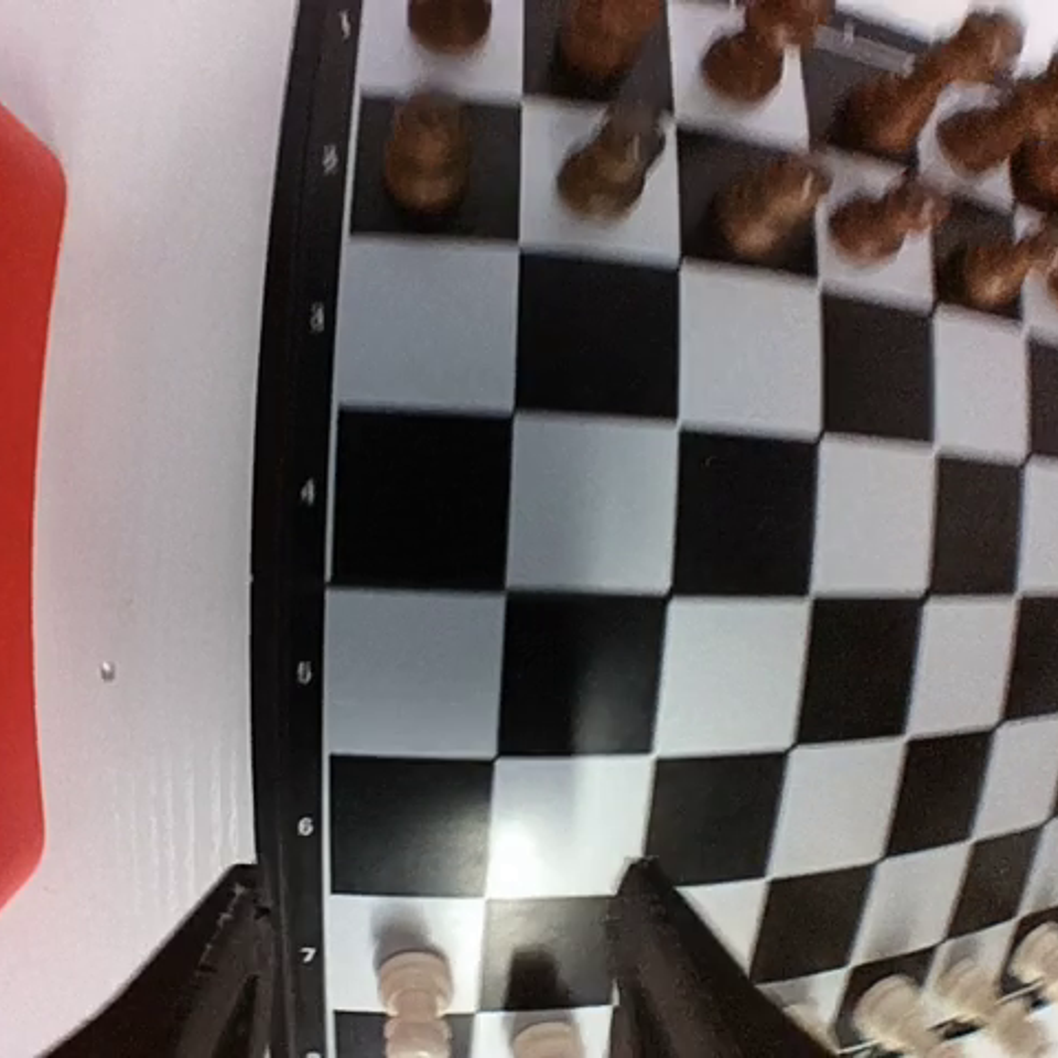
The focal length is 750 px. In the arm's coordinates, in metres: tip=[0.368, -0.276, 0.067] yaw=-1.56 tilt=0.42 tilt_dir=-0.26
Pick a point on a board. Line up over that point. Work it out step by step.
Board: pixel (757, 578)
Where the gripper would land: (416, 783)
Offset right in the image: about 0.066 m
Offset up in the image: about 0.038 m
Image right, in the arm's axes = (cos(yaw), sin(yaw)) = (cos(-1.56), sin(-1.56)) = (0.011, -1.000)
Image up, in the arm's axes = (-sin(yaw), cos(yaw)) = (1.000, 0.011)
Move = offset right * image right + offset up * image up = 0.066 * (0.011, -1.000) + 0.038 * (1.000, 0.011) = (0.039, -0.066) m
Goal = tip + move = (0.368, -0.276) + (0.039, -0.066) = (0.407, -0.342) m
Distance to move = sqrt(0.039^2 + (-0.066)^2) = 0.077 m
Lined up to begin with (within 0.02 m)? 0.077 >= 0.02, so no
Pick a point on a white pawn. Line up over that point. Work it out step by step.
White pawn: pixel (889, 1015)
Where the gripper would land: (416, 783)
Offset right in the image: about 0.116 m
Offset up in the image: about -0.075 m
Image right, in the arm's axes = (cos(yaw), sin(yaw)) = (cos(-1.56), sin(-1.56)) = (0.011, -1.000)
Image up, in the arm's axes = (-sin(yaw), cos(yaw)) = (1.000, 0.011)
Move = offset right * image right + offset up * image up = 0.116 * (0.011, -1.000) + (-0.075) * (1.000, 0.011) = (-0.074, -0.117) m
Goal = tip + move = (0.368, -0.276) + (-0.074, -0.117) = (0.294, -0.393) m
Distance to move = sqrt((-0.074)^2 + (-0.117)^2) = 0.138 m
Lined up to begin with (within 0.02 m)? 0.138 >= 0.02, so no
